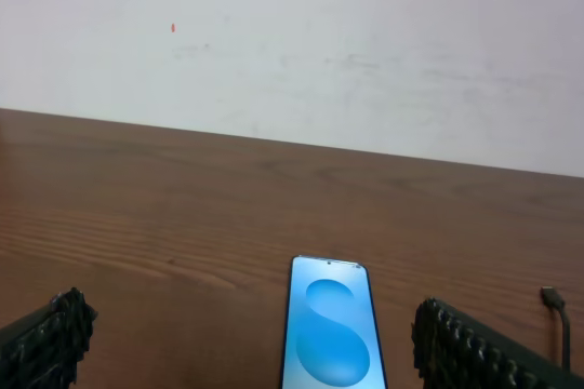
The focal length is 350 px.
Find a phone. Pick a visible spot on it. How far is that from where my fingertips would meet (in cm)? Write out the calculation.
Where the fingertips would meet: at (249, 319), depth ≈ 9.5 cm
Phone: at (332, 351), depth ≈ 26.5 cm
Ahead = object depth − fingertip depth = 26.5 − 9.5 = 17.0 cm
Right of the fingertips ≈ 6.1 cm
Down from the fingertips ≈ 8.5 cm
Distance = √(ahead² + right² + down²) = √(17.0² + 6.1² + 8.5²) = 20.0 cm
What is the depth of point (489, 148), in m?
0.582
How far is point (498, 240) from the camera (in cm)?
41.8
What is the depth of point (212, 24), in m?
0.537
